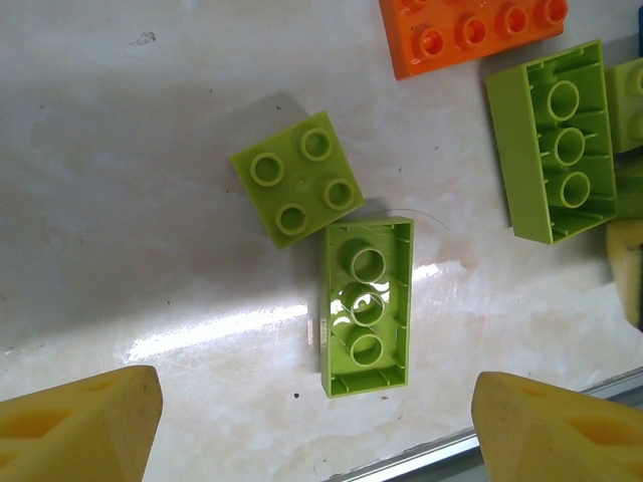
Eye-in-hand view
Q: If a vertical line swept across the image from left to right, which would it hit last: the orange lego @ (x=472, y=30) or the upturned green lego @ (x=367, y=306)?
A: The orange lego
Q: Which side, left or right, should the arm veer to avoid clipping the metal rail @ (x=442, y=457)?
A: Left
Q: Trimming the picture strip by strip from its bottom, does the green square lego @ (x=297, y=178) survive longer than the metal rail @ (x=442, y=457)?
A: Yes
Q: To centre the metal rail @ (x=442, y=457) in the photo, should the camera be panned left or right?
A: Right
